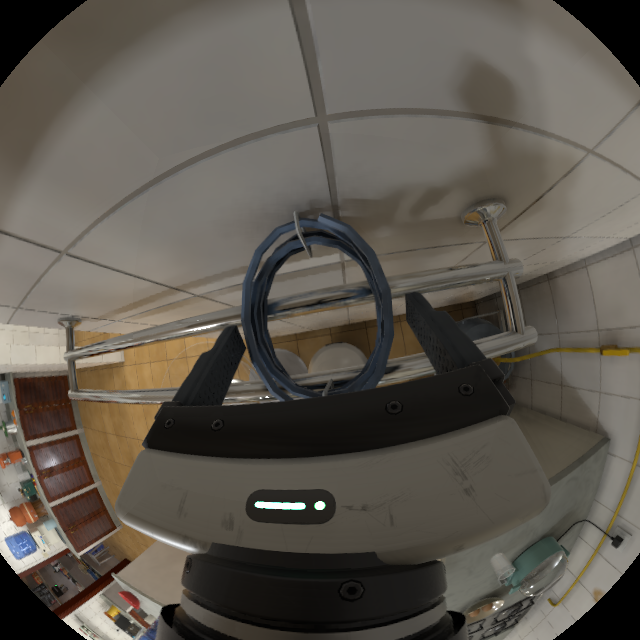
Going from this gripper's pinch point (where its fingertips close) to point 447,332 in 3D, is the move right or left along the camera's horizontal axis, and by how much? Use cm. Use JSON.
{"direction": "right", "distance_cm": 5.7}

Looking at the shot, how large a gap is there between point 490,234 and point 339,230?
0.472 ft

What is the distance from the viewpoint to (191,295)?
29.1 centimetres

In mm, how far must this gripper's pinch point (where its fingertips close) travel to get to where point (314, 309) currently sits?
26

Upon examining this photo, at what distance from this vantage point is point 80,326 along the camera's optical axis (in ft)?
0.935

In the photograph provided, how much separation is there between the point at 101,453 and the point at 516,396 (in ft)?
11.638

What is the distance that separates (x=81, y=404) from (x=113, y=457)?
74.2 centimetres

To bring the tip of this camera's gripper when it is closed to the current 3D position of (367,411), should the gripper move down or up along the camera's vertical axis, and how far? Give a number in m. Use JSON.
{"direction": "down", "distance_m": 0.022}

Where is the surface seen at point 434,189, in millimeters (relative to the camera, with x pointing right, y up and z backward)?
(82, 93, -139)

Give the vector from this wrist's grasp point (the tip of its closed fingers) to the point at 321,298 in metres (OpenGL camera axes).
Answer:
(0.001, 0.017, -0.021)

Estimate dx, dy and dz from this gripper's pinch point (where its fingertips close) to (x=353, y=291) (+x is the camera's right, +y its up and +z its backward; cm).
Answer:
(2.4, 2.2, -1.8)

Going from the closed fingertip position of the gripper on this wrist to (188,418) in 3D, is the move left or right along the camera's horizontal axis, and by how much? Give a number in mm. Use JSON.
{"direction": "left", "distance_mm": 44}

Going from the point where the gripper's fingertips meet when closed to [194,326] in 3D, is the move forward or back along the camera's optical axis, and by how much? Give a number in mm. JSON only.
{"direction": "forward", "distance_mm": 33}

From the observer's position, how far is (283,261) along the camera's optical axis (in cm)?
17.3

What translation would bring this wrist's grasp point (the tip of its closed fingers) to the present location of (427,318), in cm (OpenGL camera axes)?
(5.4, 0.2, 4.1)

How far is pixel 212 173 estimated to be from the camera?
97 mm

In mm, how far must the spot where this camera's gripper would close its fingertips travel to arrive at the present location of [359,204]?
89

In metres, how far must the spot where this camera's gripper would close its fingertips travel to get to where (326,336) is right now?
1.157

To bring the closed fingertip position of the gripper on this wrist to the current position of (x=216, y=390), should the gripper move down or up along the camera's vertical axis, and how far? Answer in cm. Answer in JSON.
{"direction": "down", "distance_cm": 3.5}

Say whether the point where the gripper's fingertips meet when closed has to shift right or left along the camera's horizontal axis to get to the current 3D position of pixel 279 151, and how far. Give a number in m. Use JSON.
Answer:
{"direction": "left", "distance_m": 0.020}
